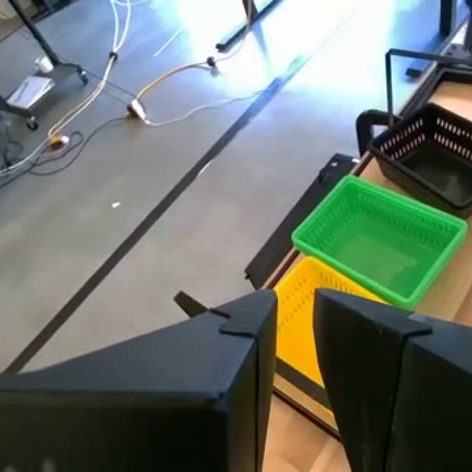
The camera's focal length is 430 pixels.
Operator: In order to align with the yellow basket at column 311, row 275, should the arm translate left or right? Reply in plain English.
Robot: I'd say right.
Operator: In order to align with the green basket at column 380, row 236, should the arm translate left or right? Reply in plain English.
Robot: I'd say right.
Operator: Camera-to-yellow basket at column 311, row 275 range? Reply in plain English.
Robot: Approximately 497 millimetres.
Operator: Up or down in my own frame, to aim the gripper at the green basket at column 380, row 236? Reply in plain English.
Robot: For pointing at the green basket at column 380, row 236, the required vertical shift in the gripper frame is down.
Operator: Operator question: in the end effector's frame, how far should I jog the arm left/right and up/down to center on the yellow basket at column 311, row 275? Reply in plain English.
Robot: The gripper should go 54 millimetres right and 153 millimetres down.
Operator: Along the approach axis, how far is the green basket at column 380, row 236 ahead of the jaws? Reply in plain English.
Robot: Estimated 406 millimetres.
